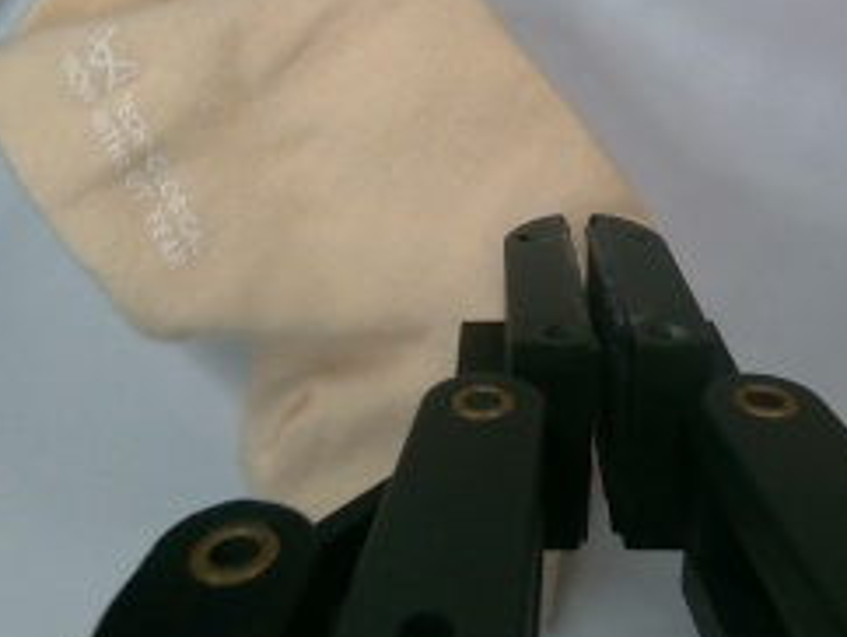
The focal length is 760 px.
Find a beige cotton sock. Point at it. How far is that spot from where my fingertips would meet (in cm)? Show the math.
Where the fingertips would meet: pixel (575, 299), depth ≈ 11.2 cm
Beige cotton sock: pixel (288, 131), depth ≈ 11.4 cm
Forward = object depth - fingertip depth = 11.4 - 11.2 = 0.2 cm
Right of the fingertips ≈ -4.3 cm
Down from the fingertips ≈ -2.5 cm
Total distance = √(forward² + right² + down²) = √(0.2² + (-4.3)² + (-2.5)²) = 5.0 cm
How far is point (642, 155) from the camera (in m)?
0.14
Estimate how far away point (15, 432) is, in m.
0.17
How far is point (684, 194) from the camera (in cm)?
14.0
